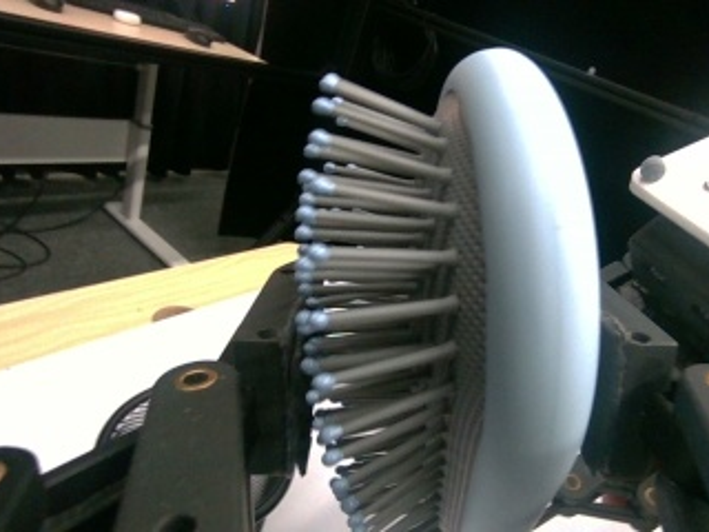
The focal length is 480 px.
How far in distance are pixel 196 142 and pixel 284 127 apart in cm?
83.2

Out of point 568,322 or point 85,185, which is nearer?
point 568,322

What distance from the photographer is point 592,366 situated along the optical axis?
60 mm

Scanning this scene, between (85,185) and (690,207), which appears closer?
(690,207)

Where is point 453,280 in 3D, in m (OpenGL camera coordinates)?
(0.016, -0.002, -0.078)

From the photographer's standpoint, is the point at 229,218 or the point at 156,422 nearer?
the point at 156,422

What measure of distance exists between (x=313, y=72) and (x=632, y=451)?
152.6 centimetres

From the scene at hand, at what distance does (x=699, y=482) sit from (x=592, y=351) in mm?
26

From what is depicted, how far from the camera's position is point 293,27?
1461 millimetres

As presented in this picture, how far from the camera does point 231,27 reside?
1.961 m

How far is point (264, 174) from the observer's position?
166.3 centimetres

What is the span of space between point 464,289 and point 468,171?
0.019m

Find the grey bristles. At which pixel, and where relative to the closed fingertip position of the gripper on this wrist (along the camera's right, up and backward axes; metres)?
[384,289], offset (-0.012, 0.004, 0.030)

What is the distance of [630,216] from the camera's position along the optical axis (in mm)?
1106

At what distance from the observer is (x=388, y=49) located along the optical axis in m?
1.458

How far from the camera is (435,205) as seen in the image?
0.262 ft

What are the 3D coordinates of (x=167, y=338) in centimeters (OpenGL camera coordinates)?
(-16.2, -6.3, -43.0)

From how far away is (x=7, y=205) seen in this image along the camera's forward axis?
170.6 centimetres
